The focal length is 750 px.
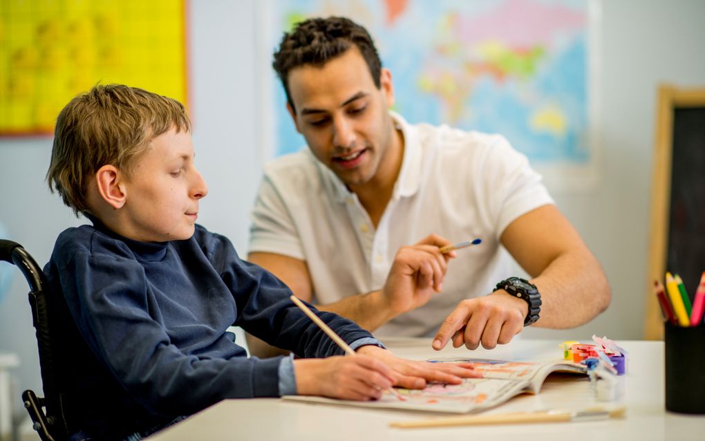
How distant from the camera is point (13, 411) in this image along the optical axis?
10.4 ft

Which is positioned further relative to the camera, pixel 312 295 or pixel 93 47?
pixel 93 47

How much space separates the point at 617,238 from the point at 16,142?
8.43ft

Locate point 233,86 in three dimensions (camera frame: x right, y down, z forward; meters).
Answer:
(-0.50, -0.57, 3.17)

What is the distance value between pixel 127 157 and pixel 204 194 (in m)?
0.13

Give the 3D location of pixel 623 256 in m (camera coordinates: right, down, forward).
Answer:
(1.09, 0.15, 3.01)

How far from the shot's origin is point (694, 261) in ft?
9.48

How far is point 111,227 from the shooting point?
1.16 meters

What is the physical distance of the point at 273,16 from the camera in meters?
3.15

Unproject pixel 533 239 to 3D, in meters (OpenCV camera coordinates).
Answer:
(0.43, 0.04, 1.77)

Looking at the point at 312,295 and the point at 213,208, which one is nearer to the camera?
the point at 312,295

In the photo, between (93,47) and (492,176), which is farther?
(93,47)

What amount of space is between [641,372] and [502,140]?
39.5 inches

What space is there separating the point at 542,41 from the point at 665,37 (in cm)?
48

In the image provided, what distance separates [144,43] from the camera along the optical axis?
3199 millimetres

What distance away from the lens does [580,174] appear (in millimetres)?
3014

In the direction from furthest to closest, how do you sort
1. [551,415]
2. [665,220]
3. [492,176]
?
[665,220]
[492,176]
[551,415]

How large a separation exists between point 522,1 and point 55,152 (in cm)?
229

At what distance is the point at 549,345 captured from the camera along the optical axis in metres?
1.37

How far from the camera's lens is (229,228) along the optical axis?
3.20m

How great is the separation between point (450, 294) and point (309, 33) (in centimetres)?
75

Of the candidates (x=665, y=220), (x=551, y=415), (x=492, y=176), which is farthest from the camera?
(x=665, y=220)

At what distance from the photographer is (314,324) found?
123cm
